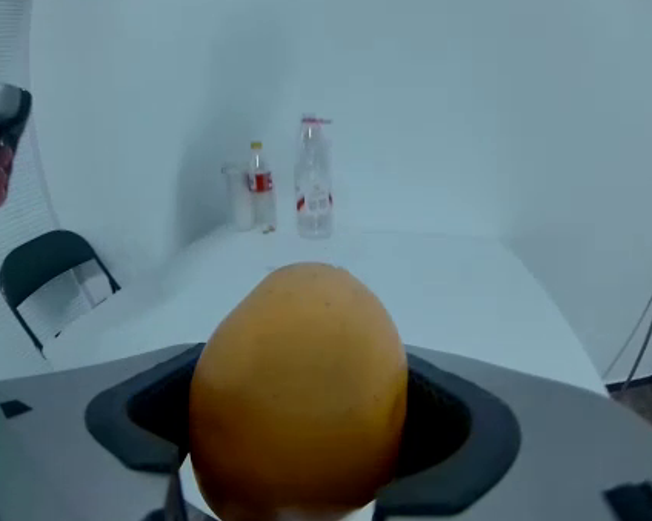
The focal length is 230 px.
What is the distance between the camera and the spot at (89, 215)?
(A) 32 inches
(B) 56 inches
A
Which has the larger distance to the camera, the spot at (471, 160) or the spot at (93, 240)?
(A) the spot at (93, 240)
(B) the spot at (471, 160)
A
Please estimate how far the spot at (342, 116) lies from the spot at (93, 240).
(A) 54 inches
(B) 19 inches
(C) 32 inches
A
Next, the distance between the spot at (245, 79) and the spot at (471, 160).
(A) 113 inches
(B) 52 inches
(C) 11 inches
(D) 24 inches
D
